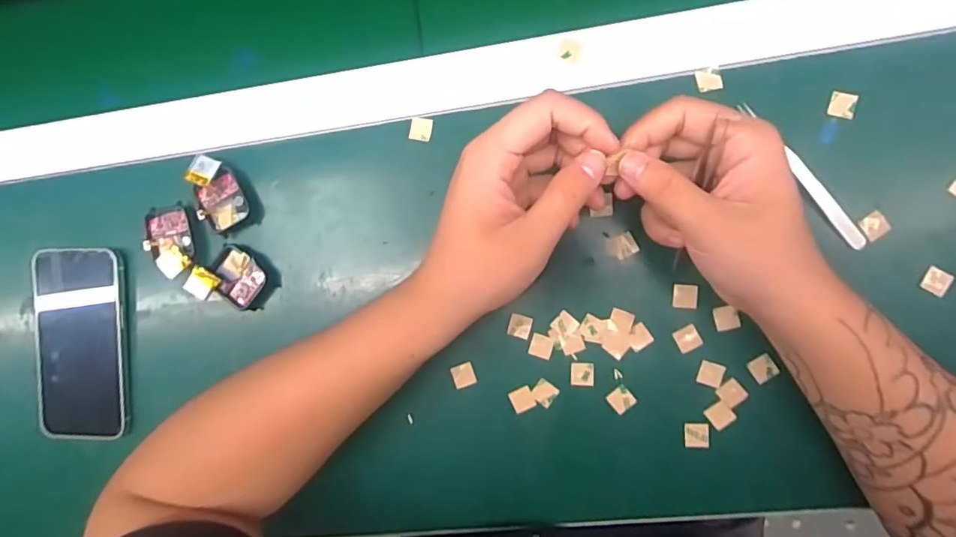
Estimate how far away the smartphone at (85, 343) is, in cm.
41.1
